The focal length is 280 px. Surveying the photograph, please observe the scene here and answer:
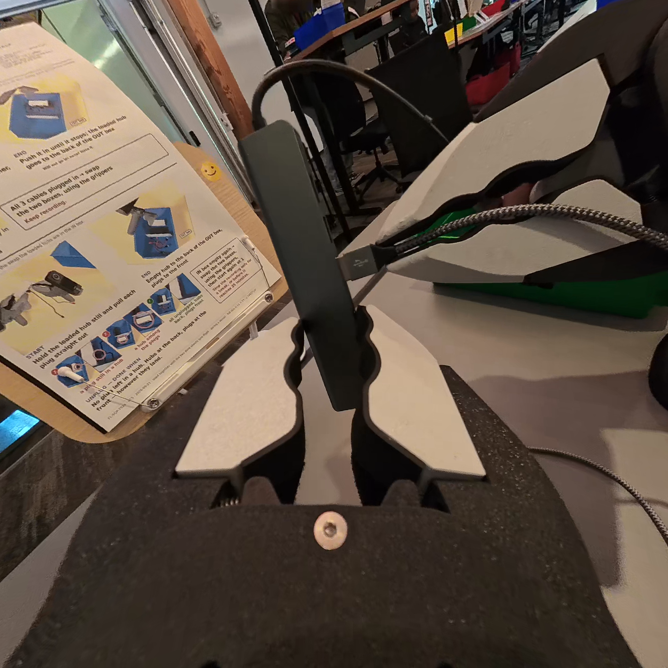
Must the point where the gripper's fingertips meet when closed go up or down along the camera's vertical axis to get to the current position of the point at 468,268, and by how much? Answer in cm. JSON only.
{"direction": "up", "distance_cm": 1.8}

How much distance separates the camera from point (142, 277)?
1.087 ft

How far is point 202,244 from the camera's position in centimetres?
36.6

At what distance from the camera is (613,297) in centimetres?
31.6

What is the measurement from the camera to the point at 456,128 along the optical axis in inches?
50.95

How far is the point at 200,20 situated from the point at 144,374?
310.5 cm

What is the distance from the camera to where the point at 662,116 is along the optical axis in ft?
0.31

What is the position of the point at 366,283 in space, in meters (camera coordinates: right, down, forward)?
(0.067, -0.105, 0.580)

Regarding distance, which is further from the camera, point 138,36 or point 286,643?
point 138,36

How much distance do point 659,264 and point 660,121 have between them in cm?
4.8

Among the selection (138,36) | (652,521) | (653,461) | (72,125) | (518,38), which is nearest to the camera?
(652,521)

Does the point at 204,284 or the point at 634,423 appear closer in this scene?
the point at 634,423

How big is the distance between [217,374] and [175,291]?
1.027 ft

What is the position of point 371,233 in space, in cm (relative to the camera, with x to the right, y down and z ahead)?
(9.6, -26.1, 72.8)

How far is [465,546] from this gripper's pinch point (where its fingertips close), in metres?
0.11

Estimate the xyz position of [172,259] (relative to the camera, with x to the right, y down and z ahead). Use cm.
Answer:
(-20.0, -9.2, 34.8)

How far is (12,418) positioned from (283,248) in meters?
3.80

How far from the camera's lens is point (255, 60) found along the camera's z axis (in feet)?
13.96

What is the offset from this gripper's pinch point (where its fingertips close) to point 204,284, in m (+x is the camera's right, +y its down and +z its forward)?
(-0.168, -0.057, 0.222)

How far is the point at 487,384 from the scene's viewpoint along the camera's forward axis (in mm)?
335

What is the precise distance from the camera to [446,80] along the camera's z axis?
124.1 centimetres

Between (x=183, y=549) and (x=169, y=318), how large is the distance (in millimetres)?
351

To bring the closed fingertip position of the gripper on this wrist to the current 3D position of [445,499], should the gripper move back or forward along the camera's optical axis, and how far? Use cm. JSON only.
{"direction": "back", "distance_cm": 8.6}

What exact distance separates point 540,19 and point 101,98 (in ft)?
21.96

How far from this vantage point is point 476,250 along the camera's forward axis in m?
0.11

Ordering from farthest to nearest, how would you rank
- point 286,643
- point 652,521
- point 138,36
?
point 138,36 > point 652,521 > point 286,643

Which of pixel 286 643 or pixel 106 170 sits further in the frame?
pixel 106 170
